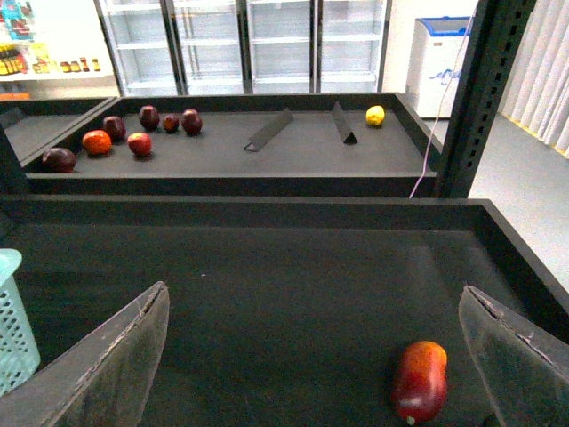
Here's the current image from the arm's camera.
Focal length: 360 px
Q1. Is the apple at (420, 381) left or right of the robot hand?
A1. right

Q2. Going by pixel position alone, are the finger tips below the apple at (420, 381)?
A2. no

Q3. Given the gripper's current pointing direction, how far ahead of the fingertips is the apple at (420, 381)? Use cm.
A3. 20.8 cm

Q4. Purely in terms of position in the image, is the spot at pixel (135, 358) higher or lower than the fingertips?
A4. lower

